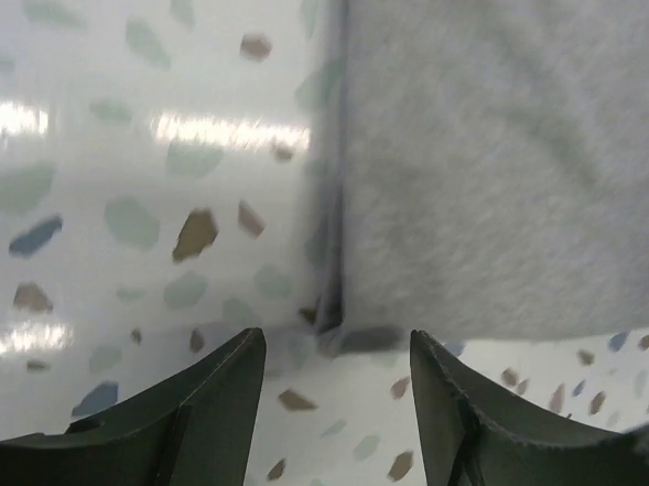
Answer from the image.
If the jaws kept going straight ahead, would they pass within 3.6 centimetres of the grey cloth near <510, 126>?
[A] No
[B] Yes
[A]
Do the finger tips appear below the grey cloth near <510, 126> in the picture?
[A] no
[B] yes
[B]
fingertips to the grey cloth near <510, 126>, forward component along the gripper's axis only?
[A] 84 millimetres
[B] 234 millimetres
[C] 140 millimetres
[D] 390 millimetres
[A]
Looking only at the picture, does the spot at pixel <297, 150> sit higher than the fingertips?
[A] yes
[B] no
[A]
